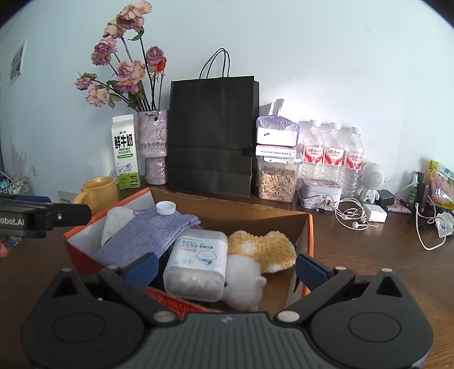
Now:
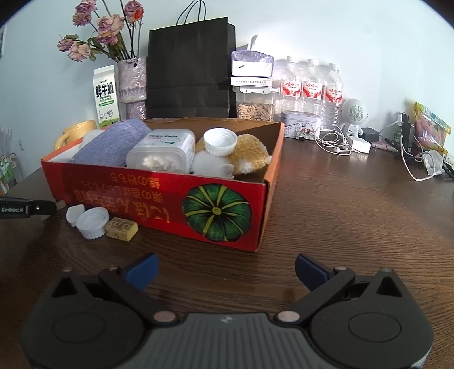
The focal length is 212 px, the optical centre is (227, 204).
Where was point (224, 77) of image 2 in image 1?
[248, 143]
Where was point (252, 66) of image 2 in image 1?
[277, 134]
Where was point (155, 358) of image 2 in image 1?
on the gripper
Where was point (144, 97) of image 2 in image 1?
[164, 154]
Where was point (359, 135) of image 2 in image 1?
[375, 200]
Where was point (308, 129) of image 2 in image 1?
[328, 201]
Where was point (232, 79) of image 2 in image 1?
[257, 148]
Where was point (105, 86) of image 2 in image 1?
[125, 138]
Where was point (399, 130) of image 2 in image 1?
[414, 191]
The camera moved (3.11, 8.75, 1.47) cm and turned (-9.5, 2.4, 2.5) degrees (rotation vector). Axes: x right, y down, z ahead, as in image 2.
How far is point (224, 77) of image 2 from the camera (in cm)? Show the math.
In image 1: (248, 143)
Lens distortion: too large to triangulate
Estimated depth ≈ 47.7 cm
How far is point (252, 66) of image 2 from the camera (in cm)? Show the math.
In image 1: (277, 134)
Lens distortion: too large to triangulate
Estimated depth ≈ 43.3 cm
